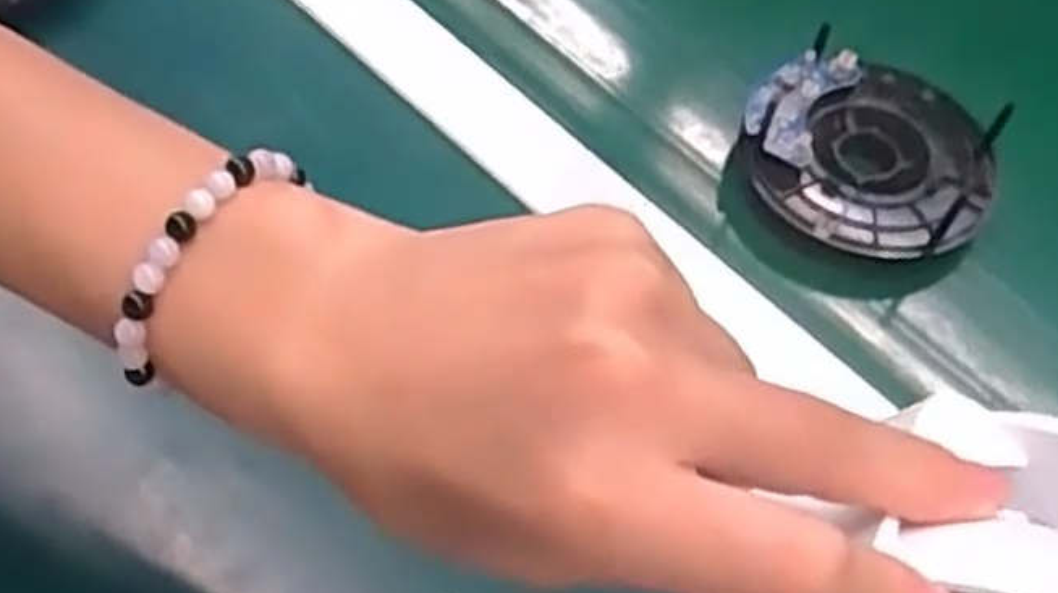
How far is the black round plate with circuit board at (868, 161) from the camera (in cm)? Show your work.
Edges: (745, 106), (990, 209)
Physical size ≈ 10.8 cm
Apparent size = √((990 - 745)² + (209 - 106)²) = 266 px
Focal length ≈ 1230 px
Distance from the camera = focal length · physical size / apparent size = 1230 · 10.8 / 266 = 49.9 cm
